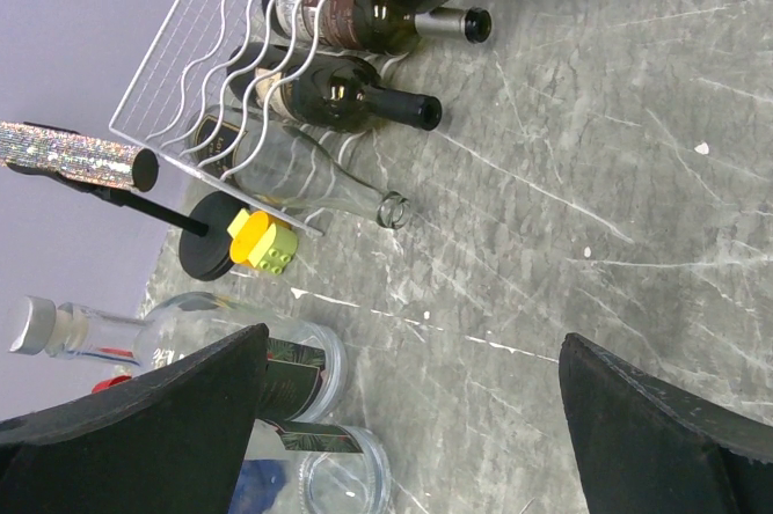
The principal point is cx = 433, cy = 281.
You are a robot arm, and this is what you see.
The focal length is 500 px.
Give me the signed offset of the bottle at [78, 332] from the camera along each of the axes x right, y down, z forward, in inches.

(-8.4, 1.2, 11.7)

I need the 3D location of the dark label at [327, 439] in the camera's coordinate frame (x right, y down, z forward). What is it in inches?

(-3.0, 4.5, 14.3)

